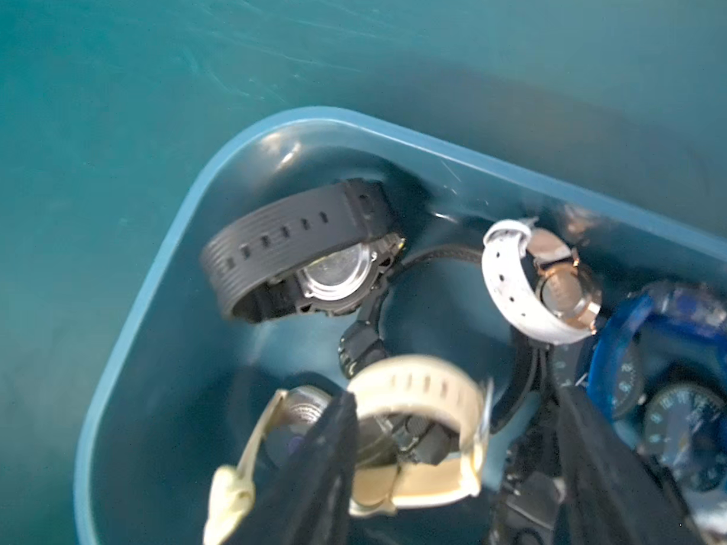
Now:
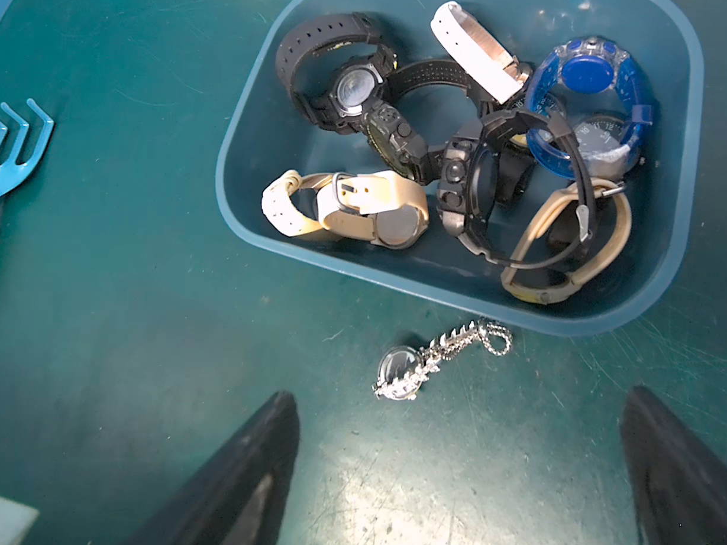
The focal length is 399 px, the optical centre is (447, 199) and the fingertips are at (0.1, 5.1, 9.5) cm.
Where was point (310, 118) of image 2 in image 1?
[256, 314]
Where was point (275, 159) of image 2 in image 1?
[193, 373]
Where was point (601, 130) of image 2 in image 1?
[690, 406]
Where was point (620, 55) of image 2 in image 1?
out of view
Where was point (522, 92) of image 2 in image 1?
[590, 340]
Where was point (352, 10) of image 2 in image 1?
[343, 169]
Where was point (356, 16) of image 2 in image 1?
[349, 190]
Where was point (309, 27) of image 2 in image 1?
[267, 223]
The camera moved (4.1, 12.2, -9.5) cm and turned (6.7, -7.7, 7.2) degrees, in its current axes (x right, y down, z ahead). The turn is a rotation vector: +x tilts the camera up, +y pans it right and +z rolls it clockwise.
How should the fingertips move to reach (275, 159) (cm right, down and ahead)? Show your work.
Match in image 1: (193, 373)
Lens distortion: small
With the camera's turn undone = (193, 373) rotated by (-6.7, 7.7, -7.2) degrees = (275, 445)
Shift in y = 445 − 159 = 286 px
Pixels from centre = 445 − 199 = 246 px
Depth = (focal length × move down − pixels from centre × move ahead) ÷ shift = (399 × 12.2 − 246 × (-9.5)) ÷ 286 = (4867.8 − (-2337)) ÷ 286 = 7204.8 ÷ 286 = 25.2 cm
Right of the camera = (x − centre x) × depth ÷ focal length = (275 − 447) × 25.2 ÷ 399 = -10.9 cm
Down from the camera = (y − centre y) × depth ÷ focal length = (159 − 199) × 25.2 ÷ 399 = -2.5 cm
From the fingertips = (right, down, depth) − fingertips = (-10.9, -2.5, 25.2) − (0.1, 5.1, 9.5) = (-11.0, -7.6, 15.7) cm
Between the fingers? no
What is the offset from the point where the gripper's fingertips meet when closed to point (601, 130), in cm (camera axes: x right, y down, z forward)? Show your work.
Match in image 1: (690, 406)
Lens distortion: small
With the camera's turn undone = (690, 406) rotated by (-6.7, 7.7, -7.2) degrees = (826, 454)
Shift in y = 454 − 130 = 324 px
Pixels from centre = 454 − 199 = 255 px
Depth = (focal length × move down − pixels from centre × move ahead) ÷ shift = (399 × 12.2 − 255 × (-9.5)) ÷ 324 = (4867.8 − (-2422.5)) ÷ 324 = 7290.3 ÷ 324 = 22.5 cm
Right of the camera ≈ 8.7 cm
Down from the camera ≈ -3.6 cm
From the fingertips = (right, down, depth) − fingertips = (8.7, -3.6, 22.5) − (0.1, 5.1, 9.5) = (8.6, -8.7, 13.0) cm
Between the fingers? no
